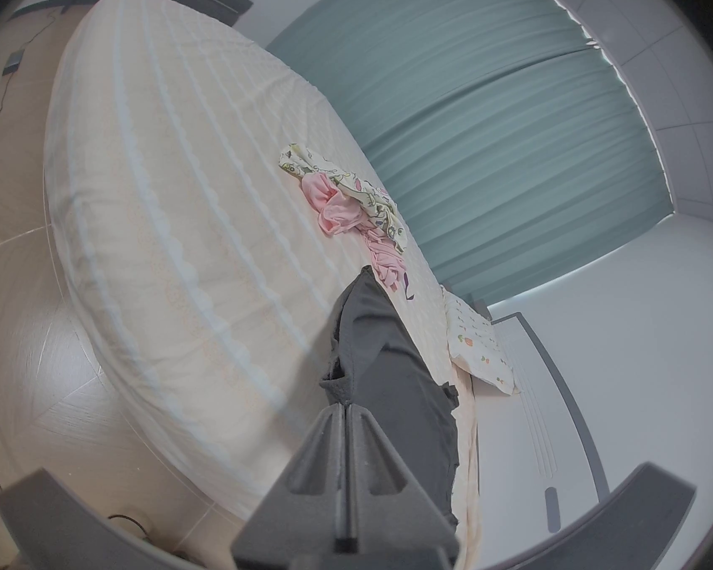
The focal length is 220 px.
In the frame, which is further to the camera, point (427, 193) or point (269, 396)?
point (427, 193)

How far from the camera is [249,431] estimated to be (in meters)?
0.151

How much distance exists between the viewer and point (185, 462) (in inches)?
5.68

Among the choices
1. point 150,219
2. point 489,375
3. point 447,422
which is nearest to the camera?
point 150,219

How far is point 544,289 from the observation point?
4.488 feet

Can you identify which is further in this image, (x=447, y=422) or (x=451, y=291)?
(x=451, y=291)

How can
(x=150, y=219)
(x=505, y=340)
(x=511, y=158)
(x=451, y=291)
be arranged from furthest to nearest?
(x=451, y=291)
(x=511, y=158)
(x=505, y=340)
(x=150, y=219)

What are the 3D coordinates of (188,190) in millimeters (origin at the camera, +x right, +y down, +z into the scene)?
(-181, -106, 189)

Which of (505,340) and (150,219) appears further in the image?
(505,340)

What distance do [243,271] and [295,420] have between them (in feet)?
0.542

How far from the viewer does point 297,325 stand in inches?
9.99

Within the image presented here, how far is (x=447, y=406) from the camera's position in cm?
53.1

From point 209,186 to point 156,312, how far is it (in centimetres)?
16.7

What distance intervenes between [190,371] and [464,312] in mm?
1334

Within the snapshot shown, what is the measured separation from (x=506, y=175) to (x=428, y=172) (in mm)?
575

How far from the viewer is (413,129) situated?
4.620ft

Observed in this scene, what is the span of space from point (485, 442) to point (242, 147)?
1155 millimetres

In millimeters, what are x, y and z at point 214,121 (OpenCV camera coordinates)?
(-221, -267, 260)

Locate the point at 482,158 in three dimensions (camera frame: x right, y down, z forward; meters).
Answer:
(0.913, -0.917, 1.332)

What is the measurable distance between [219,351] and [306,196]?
331 millimetres

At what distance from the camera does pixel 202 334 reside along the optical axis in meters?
0.155

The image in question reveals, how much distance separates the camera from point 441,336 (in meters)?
0.856

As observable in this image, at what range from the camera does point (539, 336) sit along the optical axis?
39.99 inches
